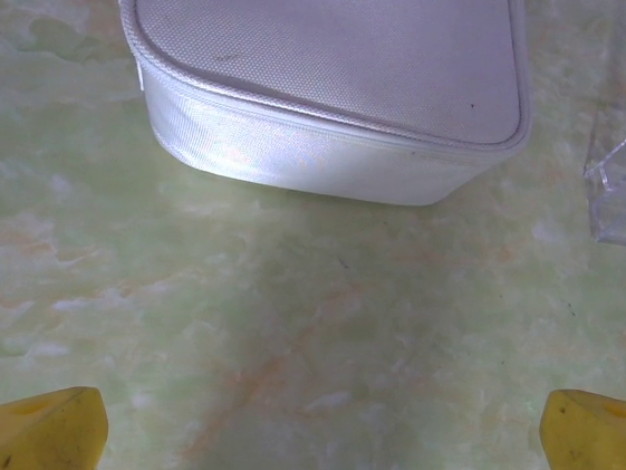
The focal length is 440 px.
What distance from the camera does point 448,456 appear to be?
0.28 metres

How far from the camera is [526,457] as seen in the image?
0.29 m

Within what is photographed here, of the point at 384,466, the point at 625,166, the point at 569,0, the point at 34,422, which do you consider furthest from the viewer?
the point at 569,0

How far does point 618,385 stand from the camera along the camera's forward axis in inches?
13.00

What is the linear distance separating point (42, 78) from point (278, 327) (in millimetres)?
211

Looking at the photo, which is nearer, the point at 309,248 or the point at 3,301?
the point at 3,301

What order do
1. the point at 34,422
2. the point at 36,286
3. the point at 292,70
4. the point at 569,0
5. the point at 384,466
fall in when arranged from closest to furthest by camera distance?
the point at 34,422, the point at 292,70, the point at 36,286, the point at 384,466, the point at 569,0

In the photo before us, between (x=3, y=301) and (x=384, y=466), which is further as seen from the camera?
(x=384, y=466)

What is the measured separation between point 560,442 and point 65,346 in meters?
0.24

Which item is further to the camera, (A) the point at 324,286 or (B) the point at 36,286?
(A) the point at 324,286

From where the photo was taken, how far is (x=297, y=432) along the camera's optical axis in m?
0.26

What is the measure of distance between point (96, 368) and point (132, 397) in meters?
0.03

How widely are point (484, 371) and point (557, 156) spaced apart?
20.1cm

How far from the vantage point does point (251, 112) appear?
0.21 m

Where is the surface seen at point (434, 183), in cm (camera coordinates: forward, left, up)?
(27.7, -7.7, 3.2)

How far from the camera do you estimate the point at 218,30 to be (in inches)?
8.22

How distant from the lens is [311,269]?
0.942 ft

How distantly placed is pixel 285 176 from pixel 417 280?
0.12 metres

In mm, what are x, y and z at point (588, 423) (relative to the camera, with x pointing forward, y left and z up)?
(78, -50, -34)

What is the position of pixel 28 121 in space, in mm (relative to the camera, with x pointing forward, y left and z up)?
(263, 170, 68)

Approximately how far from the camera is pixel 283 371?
265mm

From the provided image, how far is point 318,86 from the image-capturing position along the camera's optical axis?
21.7 centimetres

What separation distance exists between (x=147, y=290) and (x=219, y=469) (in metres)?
0.11
